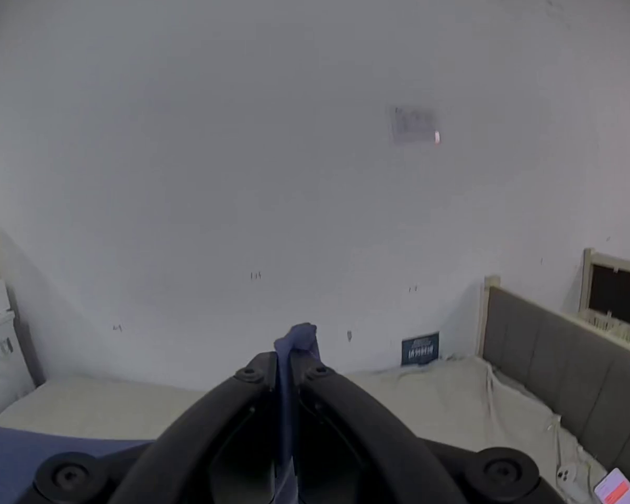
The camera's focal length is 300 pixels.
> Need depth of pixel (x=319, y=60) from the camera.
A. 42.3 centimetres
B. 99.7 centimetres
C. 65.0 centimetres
B
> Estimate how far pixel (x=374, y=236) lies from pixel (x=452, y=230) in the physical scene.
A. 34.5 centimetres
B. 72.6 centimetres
A
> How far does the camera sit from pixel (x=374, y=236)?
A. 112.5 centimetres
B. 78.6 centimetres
A
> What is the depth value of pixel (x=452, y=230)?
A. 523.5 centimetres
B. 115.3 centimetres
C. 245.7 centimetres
B
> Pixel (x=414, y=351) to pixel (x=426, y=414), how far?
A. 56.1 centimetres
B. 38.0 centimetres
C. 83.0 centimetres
B
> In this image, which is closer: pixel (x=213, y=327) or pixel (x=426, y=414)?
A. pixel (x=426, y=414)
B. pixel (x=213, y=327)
A
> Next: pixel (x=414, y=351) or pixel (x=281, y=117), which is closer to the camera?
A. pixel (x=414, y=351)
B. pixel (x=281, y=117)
B
